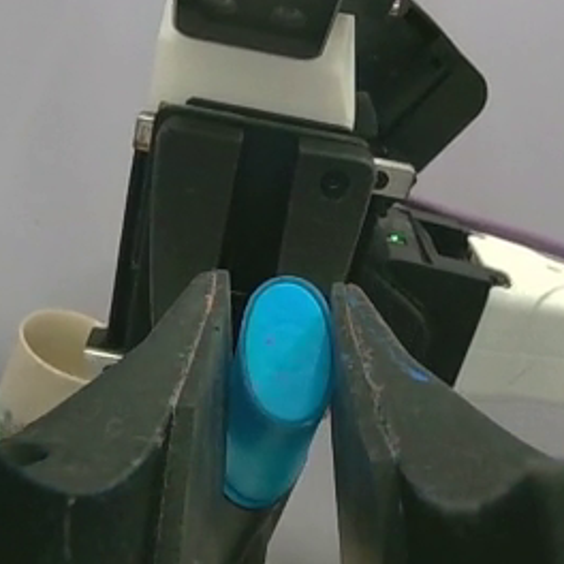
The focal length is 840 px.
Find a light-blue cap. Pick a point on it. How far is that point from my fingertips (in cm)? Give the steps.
Where the fingertips would meet: at (281, 301), depth: about 14.9 cm
Light-blue cap: at (274, 396), depth: about 11.9 cm
Ahead = object depth - fingertip depth = 11.9 - 14.9 = -3.0 cm
Right of the fingertips: about -0.1 cm
Down from the fingertips: about 1.0 cm
Distance = sqrt(ahead^2 + right^2 + down^2) = sqrt((-3.0)^2 + (-0.1)^2 + 1.0^2) = 3.2 cm
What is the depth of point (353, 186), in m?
0.215
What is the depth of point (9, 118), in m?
0.774
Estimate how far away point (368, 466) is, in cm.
7.0
